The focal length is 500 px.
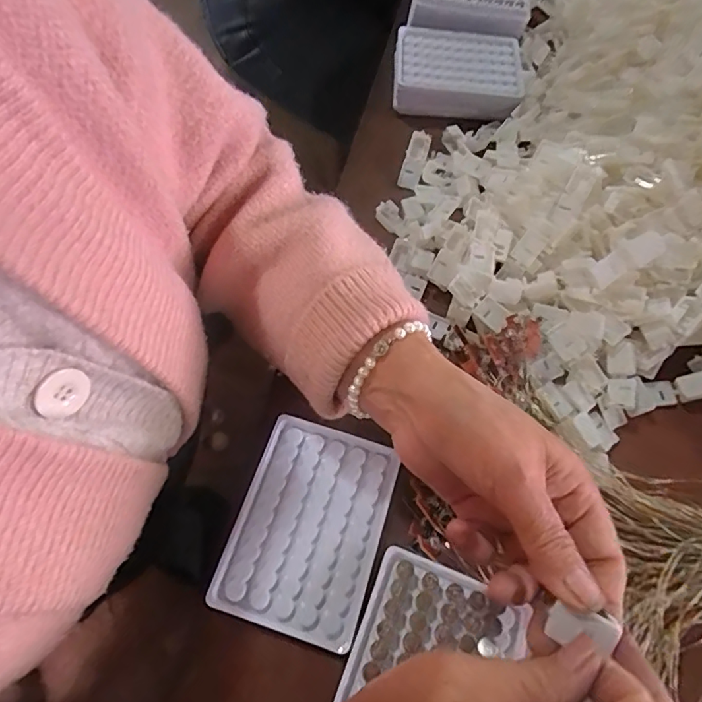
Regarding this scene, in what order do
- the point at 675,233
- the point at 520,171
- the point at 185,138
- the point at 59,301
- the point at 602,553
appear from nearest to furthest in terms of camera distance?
the point at 59,301, the point at 602,553, the point at 185,138, the point at 675,233, the point at 520,171

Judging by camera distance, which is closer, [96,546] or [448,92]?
[96,546]

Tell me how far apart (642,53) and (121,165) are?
0.524 meters

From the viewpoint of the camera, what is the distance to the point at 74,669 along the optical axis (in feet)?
1.087

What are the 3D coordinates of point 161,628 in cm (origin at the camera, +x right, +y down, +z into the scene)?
(-12.4, 18.3, 33.9)

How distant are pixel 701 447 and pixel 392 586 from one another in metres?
0.259

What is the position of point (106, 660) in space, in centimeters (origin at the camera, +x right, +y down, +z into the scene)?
(-15.7, 19.9, 33.3)

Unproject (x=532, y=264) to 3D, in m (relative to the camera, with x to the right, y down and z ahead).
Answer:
(0.152, -0.072, 0.417)

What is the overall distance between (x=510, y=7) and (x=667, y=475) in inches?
20.16

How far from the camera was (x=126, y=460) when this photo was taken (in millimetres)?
263

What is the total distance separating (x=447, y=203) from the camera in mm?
455

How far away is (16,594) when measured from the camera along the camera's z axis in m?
0.217

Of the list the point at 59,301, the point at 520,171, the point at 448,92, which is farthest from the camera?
the point at 448,92

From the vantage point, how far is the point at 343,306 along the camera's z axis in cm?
29.1

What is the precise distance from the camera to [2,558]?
212 millimetres

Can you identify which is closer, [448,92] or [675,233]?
[675,233]

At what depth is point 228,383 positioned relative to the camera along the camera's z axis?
1.546 ft

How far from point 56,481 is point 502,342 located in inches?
11.03

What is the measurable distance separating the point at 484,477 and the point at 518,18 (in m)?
0.548

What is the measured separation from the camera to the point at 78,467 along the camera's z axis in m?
0.235

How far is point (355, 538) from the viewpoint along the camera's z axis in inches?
13.47

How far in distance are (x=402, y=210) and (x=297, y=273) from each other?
0.195 meters

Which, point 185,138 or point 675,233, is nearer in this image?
point 185,138
